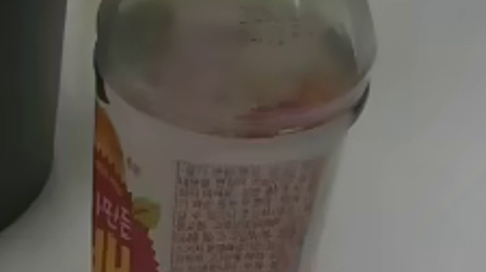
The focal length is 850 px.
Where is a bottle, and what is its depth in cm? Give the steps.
Location: (230, 74)
Endpoints: (98, 75), (344, 137)
Apparent size = sqrt((344 - 98)**2 + (137 - 75)**2) = 254 px
Actual size ~ 5.9 cm
Distance from the camera = focal length * actual size / apparent size = 850 * 5.9 / 254 = 19.7 cm
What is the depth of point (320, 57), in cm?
18.4
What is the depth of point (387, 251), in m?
0.378
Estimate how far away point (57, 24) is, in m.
0.333
